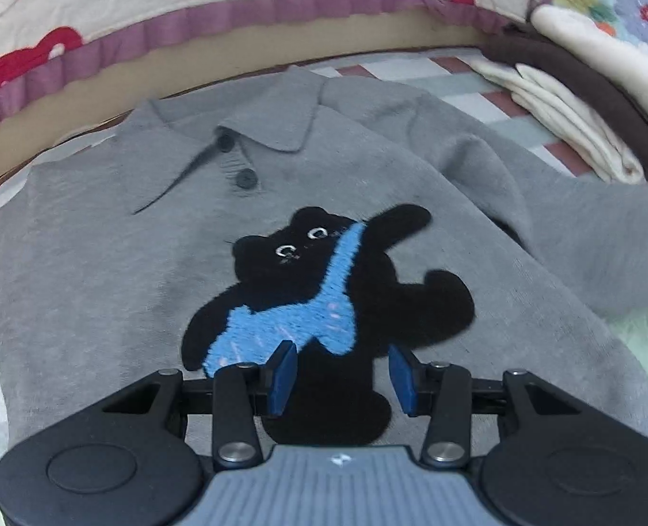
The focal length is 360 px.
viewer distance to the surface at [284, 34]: 42.7cm
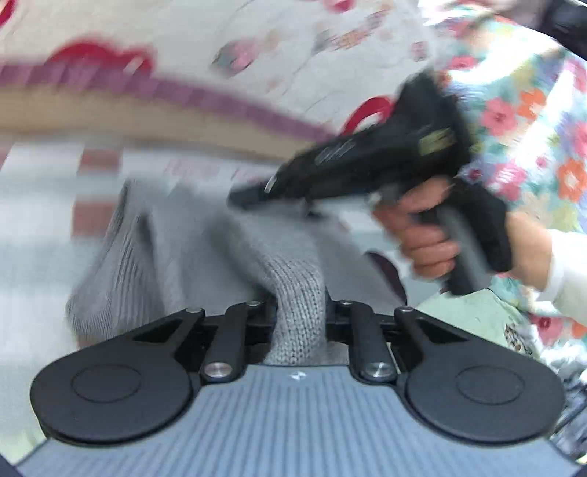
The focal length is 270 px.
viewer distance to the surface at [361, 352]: 7.0cm
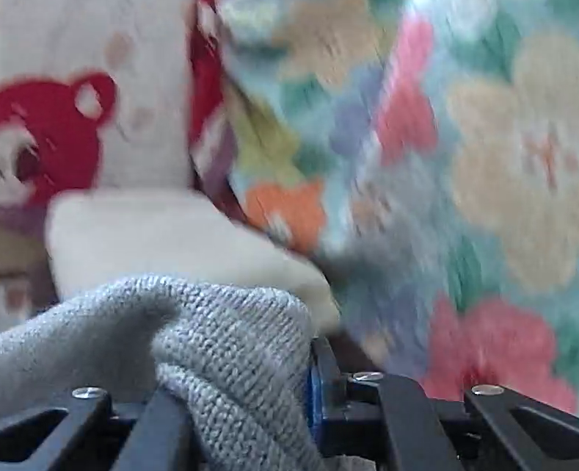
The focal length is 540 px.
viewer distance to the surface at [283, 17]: 67.0cm
